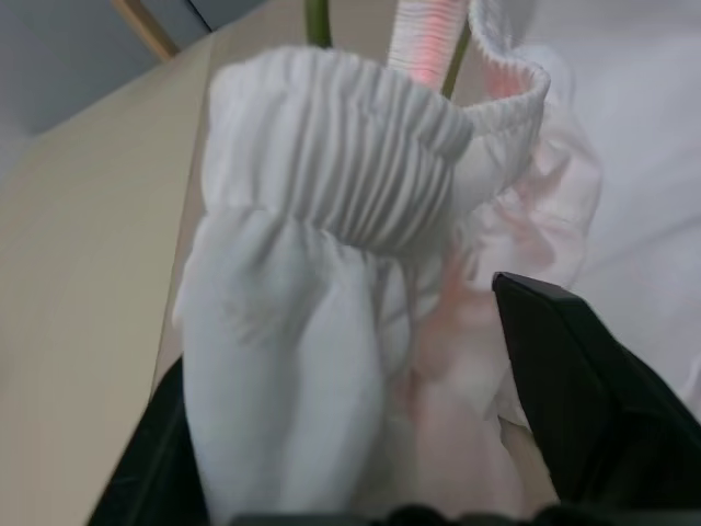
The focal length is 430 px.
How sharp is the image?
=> Soft and slightly blurry
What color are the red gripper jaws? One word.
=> Black
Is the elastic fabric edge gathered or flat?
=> Gathered and ruffled
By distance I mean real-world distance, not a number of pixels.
For the log: distance between point <340, 219> and point <282, 345>?
=> about 2.2 cm
Camera distance of the bunched elastic at <351, 164>?
=> about 6.7 cm
What's the straight distance from the bunched elastic at <351, 164> over to point <266, 335>?
=> about 2.9 cm
Estimate the real-world distance between point <479, 127> and point <203, 305>.
=> about 6.9 cm
